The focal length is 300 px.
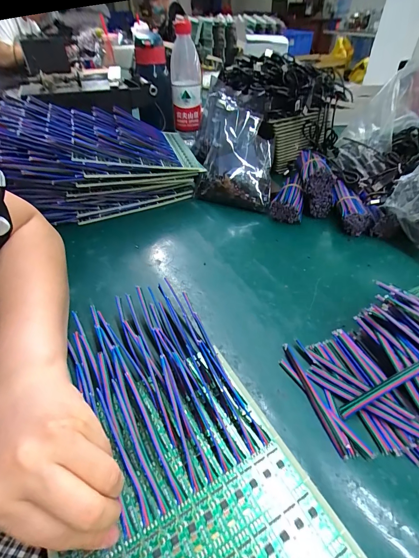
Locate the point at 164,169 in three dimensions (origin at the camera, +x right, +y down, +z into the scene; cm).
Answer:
(-7.1, -17.1, 46.9)

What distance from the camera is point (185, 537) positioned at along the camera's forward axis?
0.189 metres

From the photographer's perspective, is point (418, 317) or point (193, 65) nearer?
point (418, 317)

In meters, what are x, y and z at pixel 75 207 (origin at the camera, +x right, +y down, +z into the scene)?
(-0.205, -0.110, 0.460)

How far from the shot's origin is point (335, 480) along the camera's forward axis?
0.210 m

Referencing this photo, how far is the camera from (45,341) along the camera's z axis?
0.770 feet

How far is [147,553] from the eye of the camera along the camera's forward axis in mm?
183

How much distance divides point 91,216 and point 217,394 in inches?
13.62

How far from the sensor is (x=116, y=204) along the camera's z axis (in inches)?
18.90

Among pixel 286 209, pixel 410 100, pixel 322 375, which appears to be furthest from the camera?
pixel 410 100

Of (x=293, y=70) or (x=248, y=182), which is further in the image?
(x=293, y=70)

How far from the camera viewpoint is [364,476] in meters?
0.212

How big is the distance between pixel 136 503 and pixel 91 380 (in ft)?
0.321

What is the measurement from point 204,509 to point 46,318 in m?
0.187

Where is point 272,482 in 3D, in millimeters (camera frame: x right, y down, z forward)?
(44, 143, 210)

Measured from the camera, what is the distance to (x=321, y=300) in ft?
1.129

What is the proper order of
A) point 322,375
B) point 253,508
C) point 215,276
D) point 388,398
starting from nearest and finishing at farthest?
point 253,508, point 388,398, point 322,375, point 215,276

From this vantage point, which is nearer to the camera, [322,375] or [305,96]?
[322,375]

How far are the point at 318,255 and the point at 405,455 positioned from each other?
24.4 centimetres

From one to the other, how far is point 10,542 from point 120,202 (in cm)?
41.4

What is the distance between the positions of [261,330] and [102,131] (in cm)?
38.8

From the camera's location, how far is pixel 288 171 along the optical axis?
58.7 cm

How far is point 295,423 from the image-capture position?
0.242 m
